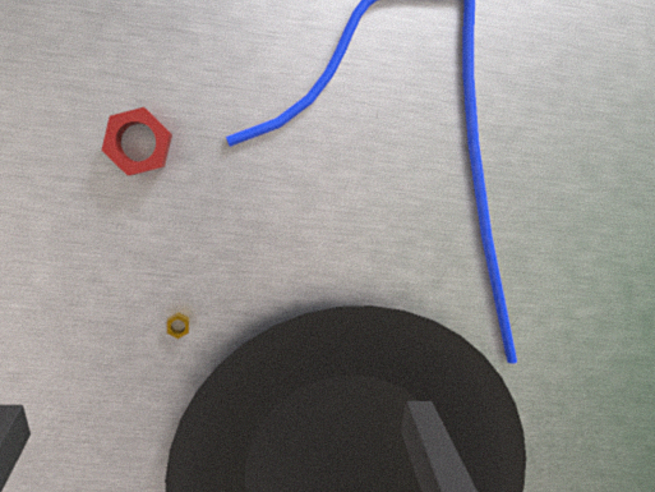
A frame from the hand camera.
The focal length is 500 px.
Tell me if the tool tip is pointed at the nut seen at (173, 330) with no more than 0.035 meters of miss.

No.

How far forward, along the gripper's axis, is the nut seen at (116, 136) from the tips of the jaws? Tell me briefly.

That'd be 0.164 meters.

Along the line the hand is pointing, how far ahead of the fingertips does the nut seen at (173, 330) lie? Tell me briefly.

I'd say 0.143 meters.

Work out how far the gripper fingertips are from the plate seen at (336, 438). Tell me briefly.

About 0.203 meters.

On which side, left or right, of the fingers is the nut seen at (116, 136)? Tell me briefly.

Left, that's it.

left or right of the gripper, the spot at pixel (26, 199)? Tell me briefly.

Left, I think.

How far past the fingertips, in the pointing direction, is the spot at pixel (26, 199)? Tell me briefly.

0.164 meters along the approach axis.

